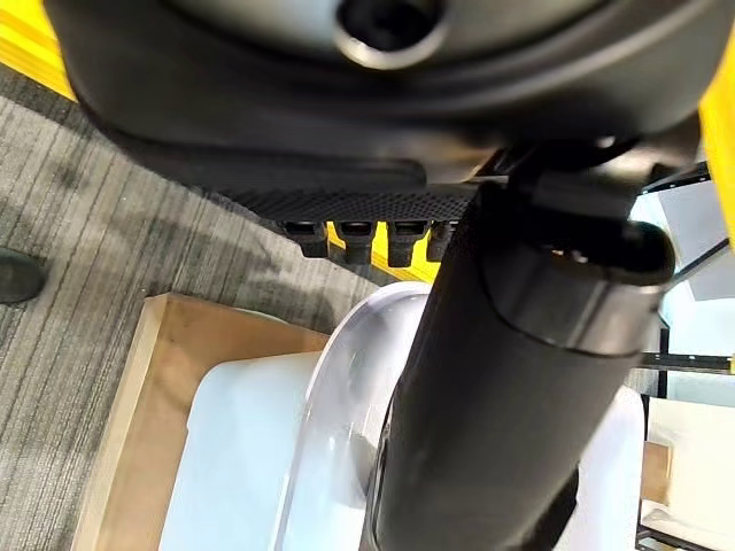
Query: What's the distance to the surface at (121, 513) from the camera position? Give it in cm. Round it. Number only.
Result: 35
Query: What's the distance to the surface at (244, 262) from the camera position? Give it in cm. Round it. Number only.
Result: 57
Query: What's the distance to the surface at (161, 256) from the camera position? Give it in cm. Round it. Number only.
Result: 50
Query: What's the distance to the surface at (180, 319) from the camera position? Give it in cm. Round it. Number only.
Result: 39
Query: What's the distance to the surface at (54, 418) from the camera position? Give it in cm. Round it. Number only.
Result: 42
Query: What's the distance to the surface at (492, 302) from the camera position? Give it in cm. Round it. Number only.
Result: 6
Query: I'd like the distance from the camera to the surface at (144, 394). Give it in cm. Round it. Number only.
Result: 37
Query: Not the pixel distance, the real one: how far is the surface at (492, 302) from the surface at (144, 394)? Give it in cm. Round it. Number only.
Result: 43
